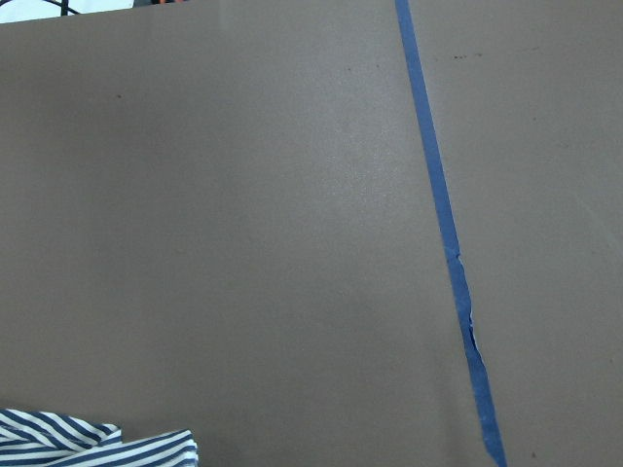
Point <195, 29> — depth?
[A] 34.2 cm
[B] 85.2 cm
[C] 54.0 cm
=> [A]
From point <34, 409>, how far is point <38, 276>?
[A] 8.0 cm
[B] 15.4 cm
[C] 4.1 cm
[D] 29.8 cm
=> [A]
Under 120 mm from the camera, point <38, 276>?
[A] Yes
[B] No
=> [B]
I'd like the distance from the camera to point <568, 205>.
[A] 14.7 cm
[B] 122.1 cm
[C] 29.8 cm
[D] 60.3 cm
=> [C]
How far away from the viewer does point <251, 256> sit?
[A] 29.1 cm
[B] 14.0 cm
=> [A]
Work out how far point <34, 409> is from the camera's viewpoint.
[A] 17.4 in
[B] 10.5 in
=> [B]
